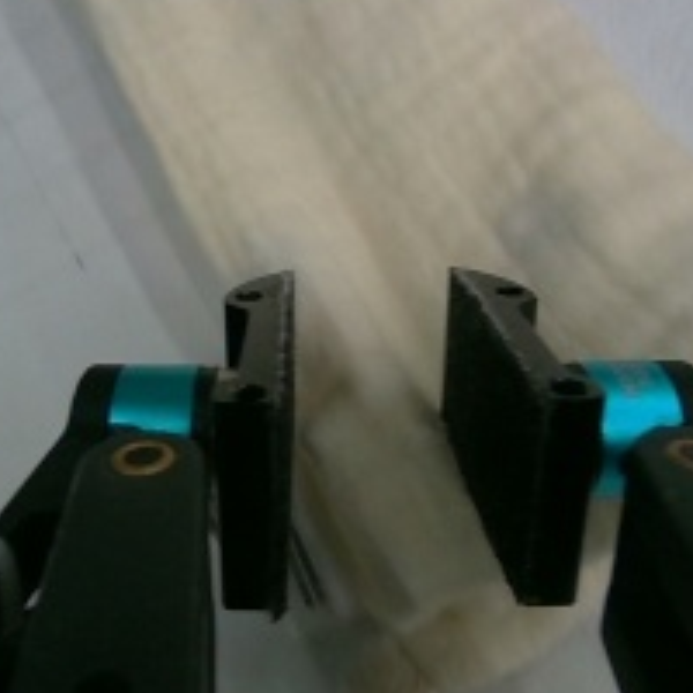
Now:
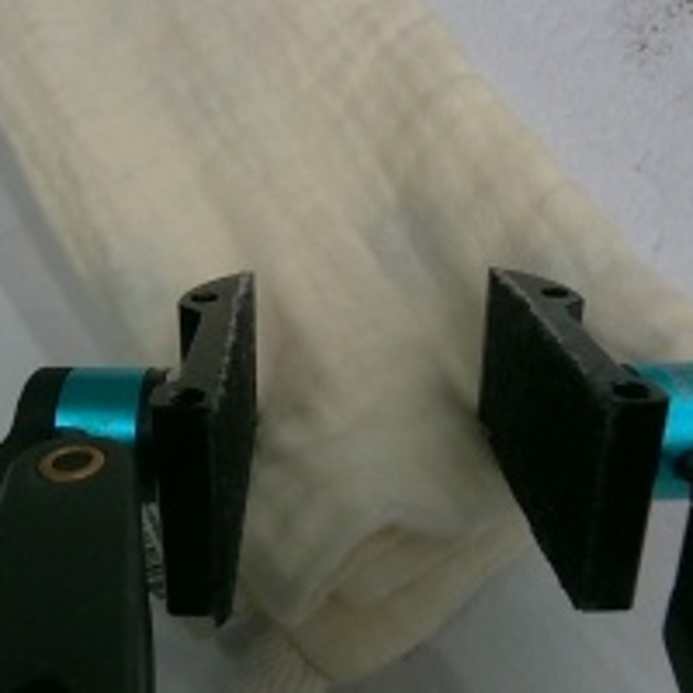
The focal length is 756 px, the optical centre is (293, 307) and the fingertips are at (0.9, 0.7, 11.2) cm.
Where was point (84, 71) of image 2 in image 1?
[228, 76]
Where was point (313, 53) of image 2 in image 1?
[447, 41]
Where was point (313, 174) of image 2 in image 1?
[442, 166]
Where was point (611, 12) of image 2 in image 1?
out of view
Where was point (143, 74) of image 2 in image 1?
[283, 79]
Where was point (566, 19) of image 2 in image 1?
out of view
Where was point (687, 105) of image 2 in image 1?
out of view
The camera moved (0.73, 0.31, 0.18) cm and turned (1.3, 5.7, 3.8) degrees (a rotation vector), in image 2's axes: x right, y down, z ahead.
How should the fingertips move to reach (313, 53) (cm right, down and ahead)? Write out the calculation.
Match in image 1: (447, 41)
Lens distortion: small
With the camera's turn undone = (447, 41) rotated by (-1.3, -5.7, -3.8) degrees = (352, 57)
Disparity in x = 352 - 313 = 39 px
Pixels from centre = 352 - 293 = 59 px
Depth = (focal length * move right - pixels from centre * move ahead) / disparity = (756 * 0.73 - 59 * 0.18) / 39 = (551.88 - 10.62) / 39 = 541.26 / 39 = 13.9 cm
Right of the camera = (x - centre x) * depth / focal length = (313 - 293) * 13.9 / 756 = 0.4 cm
Down from the camera = (y - centre y) * depth / focal length = (53 - 307) * 13.9 / 756 = -4.7 cm
From the fingertips = (right, down, depth) - fingertips = (0.4, -4.7, 13.9) - (0.9, 0.7, 11.2) = (-0.5, -5.4, 2.7) cm
Would closing now pinch that exact spot? no
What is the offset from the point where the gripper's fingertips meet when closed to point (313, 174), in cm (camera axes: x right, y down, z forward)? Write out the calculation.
Match in image 1: (442, 166)
Lens distortion: small
With the camera's turn undone = (442, 166) rotated by (-1.3, -5.7, -3.8) degrees = (356, 179)
Disparity in x = 356 - 313 = 43 px
Pixels from centre = 356 - 293 = 63 px
Depth = (focal length * move right - pixels from centre * move ahead) / disparity = (756 * 0.73 - 63 * 0.18) / 43 = (551.88 - 11.34) / 43 = 540.54 / 43 = 12.6 cm
Right of the camera = (x - centre x) * depth / focal length = (313 - 293) * 12.6 / 756 = 0.3 cm
Down from the camera = (y - centre y) * depth / focal length = (174 - 307) * 12.6 / 756 = -2.2 cm
From the fingertips = (right, down, depth) - fingertips = (0.3, -2.2, 12.6) - (0.9, 0.7, 11.2) = (-0.6, -2.9, 1.4) cm
Would closing now pinch that exact spot? no
